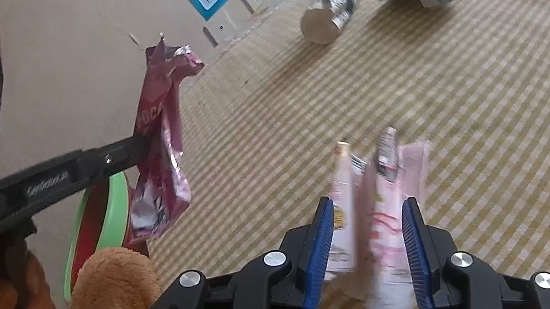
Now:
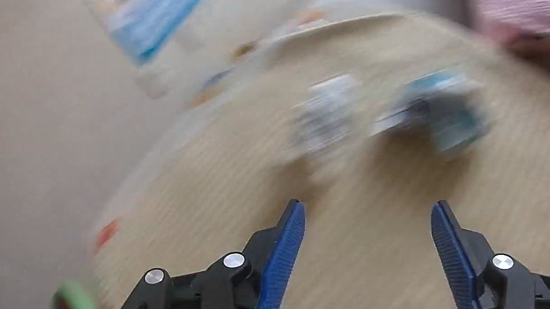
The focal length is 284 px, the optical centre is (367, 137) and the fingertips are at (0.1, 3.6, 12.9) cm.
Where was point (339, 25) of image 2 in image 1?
out of view
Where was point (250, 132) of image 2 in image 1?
[286, 23]
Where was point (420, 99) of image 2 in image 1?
out of view
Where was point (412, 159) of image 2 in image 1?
[406, 16]
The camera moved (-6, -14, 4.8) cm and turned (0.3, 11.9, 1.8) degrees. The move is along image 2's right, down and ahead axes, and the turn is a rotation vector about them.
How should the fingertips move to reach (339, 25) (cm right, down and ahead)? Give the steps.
Same point in image 1: out of view, so can't triangulate
Depth by eye ≈ 31.4 cm
Right of the camera ≈ -3.3 cm
Down from the camera ≈ -13.2 cm
Offset = (right, down, depth) - fingertips = (-3.3, -13.2, 31.4) - (0.1, 3.6, 12.9) = (-3.4, -16.8, 18.5) cm
Would the fingertips close on that exact spot? no
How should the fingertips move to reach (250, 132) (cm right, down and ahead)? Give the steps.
Same point in image 1: (286, 23)
Lens distortion: too large to triangulate
Depth by eye ≈ 26.3 cm
Right of the camera ≈ -11.6 cm
Down from the camera ≈ -0.4 cm
Offset = (right, down, depth) - fingertips = (-11.6, -0.4, 26.3) - (0.1, 3.6, 12.9) = (-11.7, -4.0, 13.4) cm
Would the fingertips close on that exact spot? no
